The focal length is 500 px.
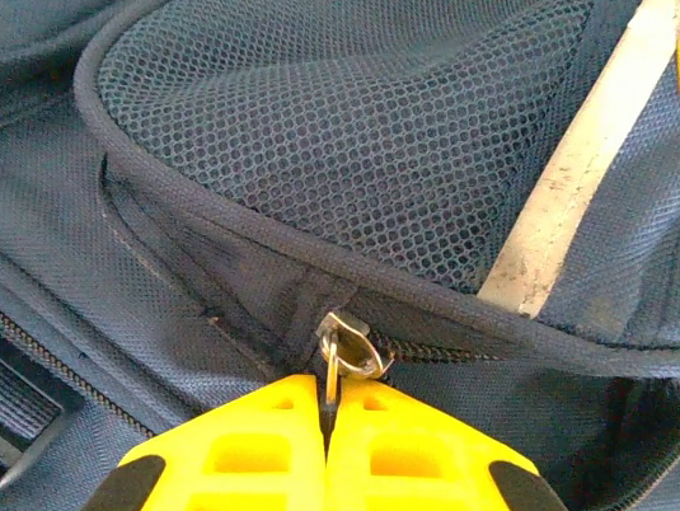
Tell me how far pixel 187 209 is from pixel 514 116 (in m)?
0.060

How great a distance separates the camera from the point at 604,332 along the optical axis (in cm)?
8.0

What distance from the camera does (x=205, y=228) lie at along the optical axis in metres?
0.088

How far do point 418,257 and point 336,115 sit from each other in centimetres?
2.9

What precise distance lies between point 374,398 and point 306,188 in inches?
1.45

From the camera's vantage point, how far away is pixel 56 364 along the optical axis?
0.100m

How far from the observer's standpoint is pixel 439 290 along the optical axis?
3.20 inches

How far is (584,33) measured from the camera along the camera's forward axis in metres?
0.094

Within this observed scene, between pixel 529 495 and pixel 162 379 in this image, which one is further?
pixel 162 379

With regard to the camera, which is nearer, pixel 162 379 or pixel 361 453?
pixel 361 453

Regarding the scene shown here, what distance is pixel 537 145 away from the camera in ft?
0.296

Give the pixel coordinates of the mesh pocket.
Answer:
(360,101)

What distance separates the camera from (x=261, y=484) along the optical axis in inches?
2.33

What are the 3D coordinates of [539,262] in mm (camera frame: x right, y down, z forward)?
(33, 1, 84)

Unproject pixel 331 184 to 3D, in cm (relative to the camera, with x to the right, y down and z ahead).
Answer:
(-0.2, -1.2, 8.6)

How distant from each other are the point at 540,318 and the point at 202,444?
0.056 meters

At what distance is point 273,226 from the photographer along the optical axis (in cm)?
8.3
